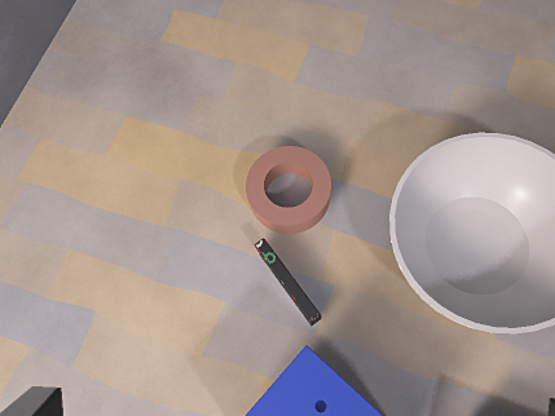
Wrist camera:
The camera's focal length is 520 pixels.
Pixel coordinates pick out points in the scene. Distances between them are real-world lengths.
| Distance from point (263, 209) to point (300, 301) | 63 mm |
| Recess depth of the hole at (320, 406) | 4 mm |
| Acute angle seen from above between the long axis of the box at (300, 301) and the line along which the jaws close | 53 deg |
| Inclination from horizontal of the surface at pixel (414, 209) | 47 deg |
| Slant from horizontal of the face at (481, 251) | 0 deg |
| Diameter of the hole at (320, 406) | 6 mm |
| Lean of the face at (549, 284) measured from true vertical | 41 deg |
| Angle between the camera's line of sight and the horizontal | 70 deg |
